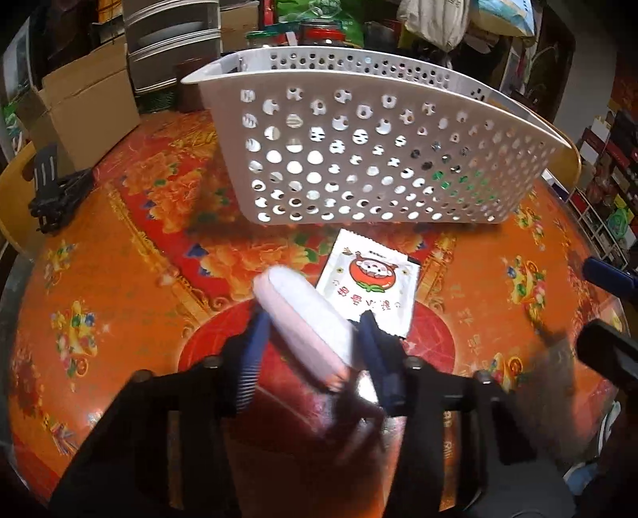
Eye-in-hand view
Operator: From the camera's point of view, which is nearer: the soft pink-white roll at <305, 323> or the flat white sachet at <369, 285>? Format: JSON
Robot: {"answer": "soft pink-white roll"}
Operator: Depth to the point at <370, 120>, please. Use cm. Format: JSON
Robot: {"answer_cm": 11.0}
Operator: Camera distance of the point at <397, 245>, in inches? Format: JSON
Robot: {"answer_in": 7.5}
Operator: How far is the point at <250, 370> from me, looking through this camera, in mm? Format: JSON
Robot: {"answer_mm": 87}
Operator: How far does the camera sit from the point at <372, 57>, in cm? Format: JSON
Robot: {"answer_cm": 22.7}
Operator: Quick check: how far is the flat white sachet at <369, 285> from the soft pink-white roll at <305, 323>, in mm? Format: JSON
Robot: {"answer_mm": 56}
